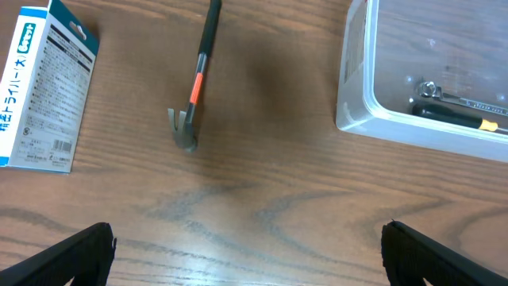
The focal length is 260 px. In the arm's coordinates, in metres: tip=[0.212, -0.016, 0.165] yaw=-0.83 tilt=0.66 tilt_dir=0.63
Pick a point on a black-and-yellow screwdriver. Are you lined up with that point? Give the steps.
Black-and-yellow screwdriver: pixel (432, 111)
Spot straight below the gripper: (239, 210)
Error right in the image ≈ 0.224 m
Error up in the image ≈ 0.115 m
Image right, in the arm's axes = (cos(yaw), sin(yaw)) = (cos(-0.83), sin(-0.83)) = (0.675, -0.738)
Image up, in the arm's axes = (-sin(yaw), cos(yaw)) = (0.738, 0.675)
Move = error right × image right + error up × image up = 0.224 × (0.675, -0.738) + 0.115 × (0.738, 0.675) = (0.236, -0.088) m
New position = tip + move = (0.212, -0.016) + (0.236, -0.088) = (0.448, -0.104) m
Distance to move = √(0.236² + (-0.088)²) = 0.252 m
Lined up (within 0.02 m)? 0.252 ≥ 0.02, so no
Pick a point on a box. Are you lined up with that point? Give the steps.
Box: pixel (46, 76)
Spot straight below the gripper: (239, 210)
Error right in the image ≈ -0.169 m
Error up in the image ≈ 0.111 m
Image right, in the arm's axes = (cos(yaw), sin(yaw)) = (cos(-0.83), sin(-0.83)) = (0.675, -0.738)
Image up, in the arm's axes = (-sin(yaw), cos(yaw)) = (0.738, 0.675)
Move = error right × image right + error up × image up = -0.169 × (0.675, -0.738) + 0.111 × (0.738, 0.675) = (-0.032, 0.200) m
New position = tip + move = (0.212, -0.016) + (-0.032, 0.200) = (0.180, 0.184) m
Distance to move = √((-0.032)² + 0.200²) = 0.203 m
Lined up (within 0.02 m)? 0.203 ≥ 0.02, so no
